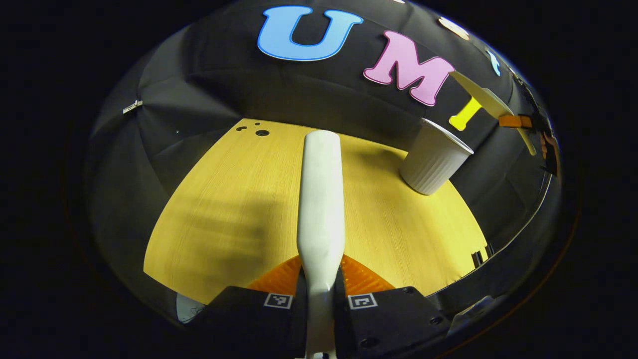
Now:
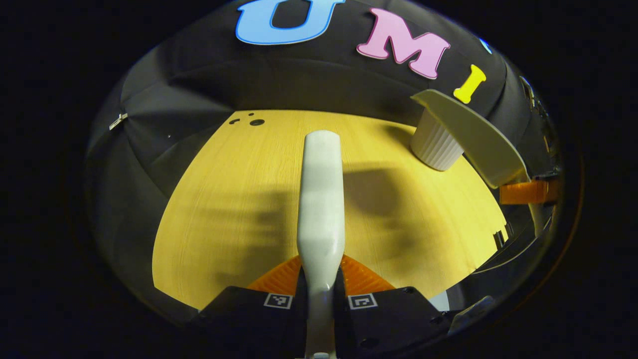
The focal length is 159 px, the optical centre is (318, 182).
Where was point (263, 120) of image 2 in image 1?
[268, 132]
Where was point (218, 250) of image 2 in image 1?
[216, 247]
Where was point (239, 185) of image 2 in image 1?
[241, 190]
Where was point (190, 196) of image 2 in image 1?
[193, 194]
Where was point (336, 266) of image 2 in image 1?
on the gripper
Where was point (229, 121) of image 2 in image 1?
[236, 128]
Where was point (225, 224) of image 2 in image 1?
[225, 224]
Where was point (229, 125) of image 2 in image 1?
[236, 132]
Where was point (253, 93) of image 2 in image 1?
[262, 104]
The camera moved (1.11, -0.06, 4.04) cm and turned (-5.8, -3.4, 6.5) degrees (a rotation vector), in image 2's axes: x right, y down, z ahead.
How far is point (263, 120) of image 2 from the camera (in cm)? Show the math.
Match in image 1: (268, 132)
Lens distortion: too large to triangulate
Depth ≈ 52.8 cm
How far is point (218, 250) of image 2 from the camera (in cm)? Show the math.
Match in image 1: (216, 247)
Lens distortion: too large to triangulate
Depth ≈ 20.1 cm
